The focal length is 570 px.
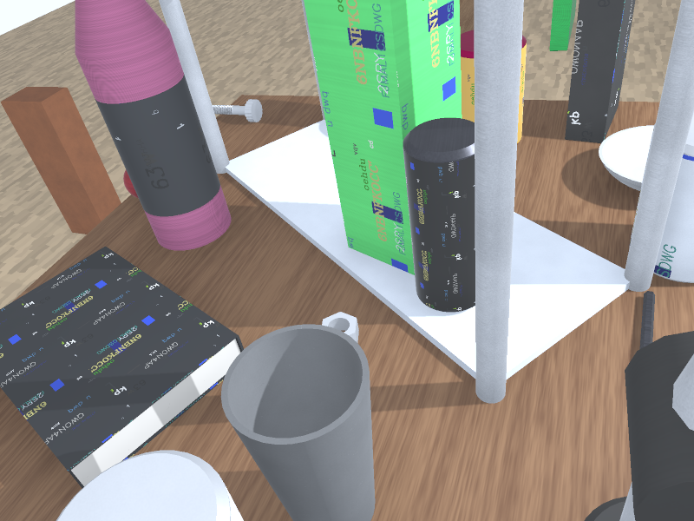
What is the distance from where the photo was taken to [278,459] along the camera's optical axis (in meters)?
0.245

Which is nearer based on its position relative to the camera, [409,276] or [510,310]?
[510,310]

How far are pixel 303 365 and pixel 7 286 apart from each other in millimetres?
2055

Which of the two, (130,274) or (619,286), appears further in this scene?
(130,274)

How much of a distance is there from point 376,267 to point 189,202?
182 millimetres

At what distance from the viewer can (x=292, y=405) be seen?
0.310 metres

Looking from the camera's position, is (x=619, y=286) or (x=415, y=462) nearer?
(x=415, y=462)

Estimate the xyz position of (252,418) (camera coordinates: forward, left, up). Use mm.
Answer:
(284, 47, -78)

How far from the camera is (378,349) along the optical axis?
41.7 cm

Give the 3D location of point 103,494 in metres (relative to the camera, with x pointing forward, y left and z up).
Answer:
(0.232, 0.098, -0.094)

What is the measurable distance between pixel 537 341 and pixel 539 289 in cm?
5.3

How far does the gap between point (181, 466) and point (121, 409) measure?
158 millimetres

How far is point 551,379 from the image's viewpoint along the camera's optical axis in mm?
376

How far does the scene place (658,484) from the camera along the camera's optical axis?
172 millimetres

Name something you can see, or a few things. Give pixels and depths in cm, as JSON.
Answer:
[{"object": "bolt", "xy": [249, 110], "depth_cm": 73.4}, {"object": "cup", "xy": [303, 401], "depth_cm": 31.2}, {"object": "book", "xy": [108, 360], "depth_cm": 41.0}, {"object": "can", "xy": [442, 211], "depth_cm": 36.5}]

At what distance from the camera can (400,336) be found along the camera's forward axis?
42.4 cm

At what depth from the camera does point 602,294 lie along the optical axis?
1.370ft

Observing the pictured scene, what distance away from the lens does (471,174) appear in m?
0.351
